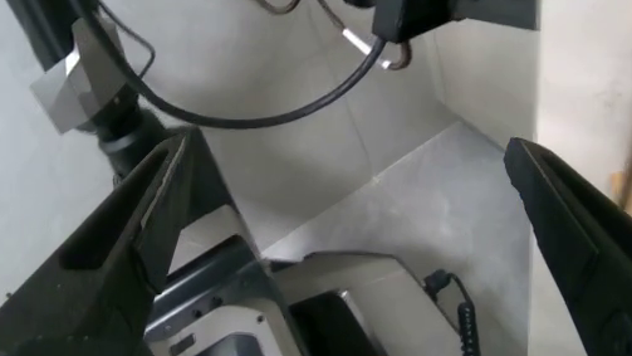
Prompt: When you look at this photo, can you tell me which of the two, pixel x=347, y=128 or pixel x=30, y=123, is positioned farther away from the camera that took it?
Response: pixel x=347, y=128

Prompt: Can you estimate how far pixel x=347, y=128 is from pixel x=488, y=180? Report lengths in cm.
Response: 33.3 centimetres

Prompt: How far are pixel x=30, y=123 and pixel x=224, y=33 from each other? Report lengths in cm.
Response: 32.4 centimetres

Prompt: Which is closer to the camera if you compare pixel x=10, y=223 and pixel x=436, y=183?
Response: pixel x=10, y=223

